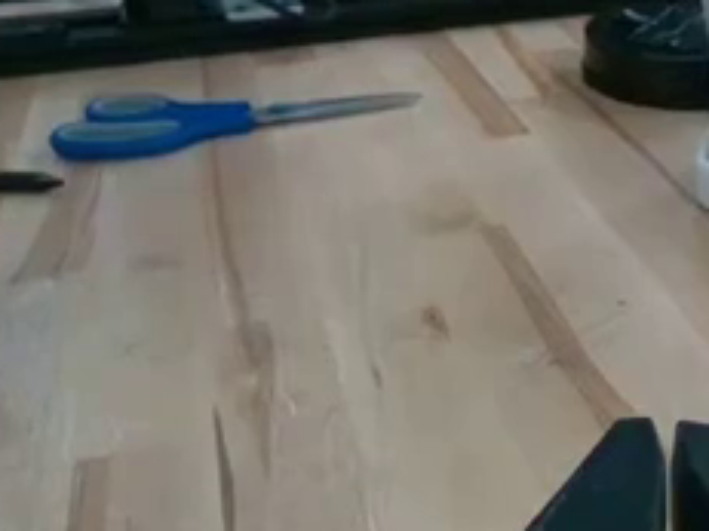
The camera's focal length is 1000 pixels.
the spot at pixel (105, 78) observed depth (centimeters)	68.6
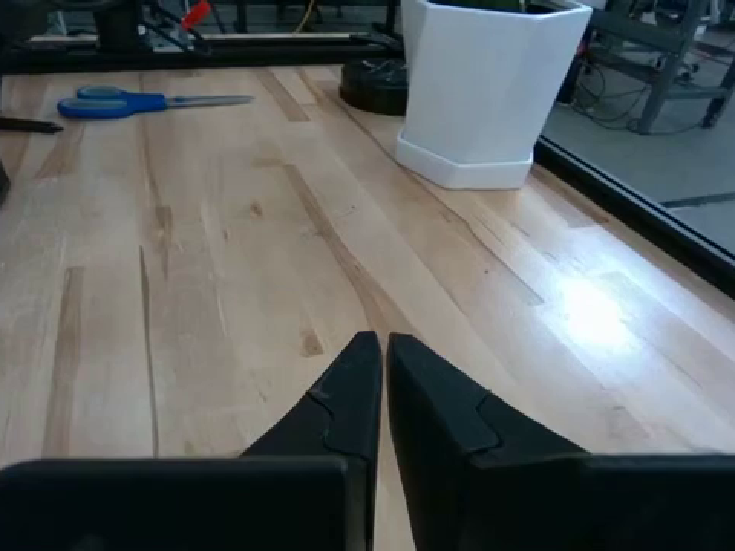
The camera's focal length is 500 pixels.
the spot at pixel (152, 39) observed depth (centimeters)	62.7
